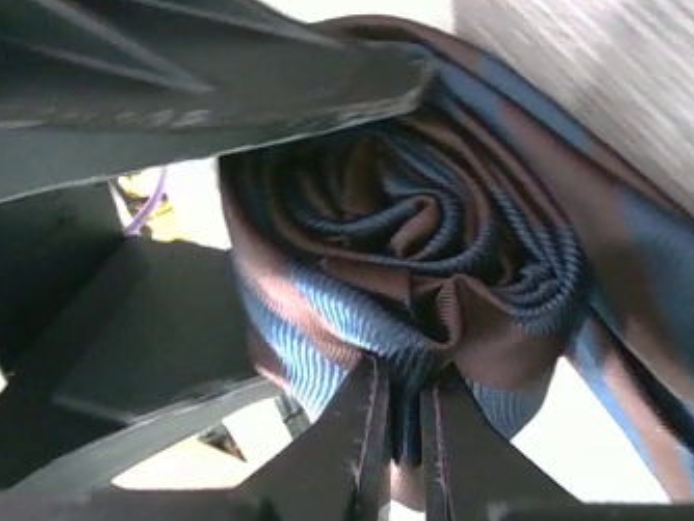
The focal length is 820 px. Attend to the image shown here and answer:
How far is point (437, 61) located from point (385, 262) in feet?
0.122

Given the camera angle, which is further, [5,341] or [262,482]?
[5,341]

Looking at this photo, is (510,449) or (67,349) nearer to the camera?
(510,449)

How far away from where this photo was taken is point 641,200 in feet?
0.385

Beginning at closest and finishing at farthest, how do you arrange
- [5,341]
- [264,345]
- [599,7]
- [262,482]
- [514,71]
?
[262,482] → [599,7] → [514,71] → [264,345] → [5,341]

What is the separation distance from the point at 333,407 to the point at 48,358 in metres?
0.097

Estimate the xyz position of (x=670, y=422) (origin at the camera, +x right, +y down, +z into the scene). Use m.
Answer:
(0.053, 0.027, 0.129)

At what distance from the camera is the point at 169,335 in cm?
18.6

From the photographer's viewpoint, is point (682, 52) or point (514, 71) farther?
point (514, 71)

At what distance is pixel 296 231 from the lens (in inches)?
5.66

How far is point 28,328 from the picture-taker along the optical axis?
187 millimetres

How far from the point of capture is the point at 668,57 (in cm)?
10.1

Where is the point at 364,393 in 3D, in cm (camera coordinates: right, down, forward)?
(0.3, 2.0, 12.1)

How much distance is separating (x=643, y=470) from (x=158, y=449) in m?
0.107

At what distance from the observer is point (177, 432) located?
0.586 feet

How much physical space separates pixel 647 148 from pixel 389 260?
0.046 metres

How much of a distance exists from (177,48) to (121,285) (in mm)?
75

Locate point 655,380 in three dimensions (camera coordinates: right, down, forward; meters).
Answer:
(0.052, 0.020, 0.132)

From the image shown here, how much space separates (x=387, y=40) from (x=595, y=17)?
4.8 centimetres

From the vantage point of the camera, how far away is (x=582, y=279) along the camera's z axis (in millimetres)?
129

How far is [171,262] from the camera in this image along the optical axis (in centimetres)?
20.4

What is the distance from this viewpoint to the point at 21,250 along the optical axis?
17.9 cm

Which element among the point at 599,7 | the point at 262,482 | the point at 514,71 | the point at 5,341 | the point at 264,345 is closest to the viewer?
the point at 262,482
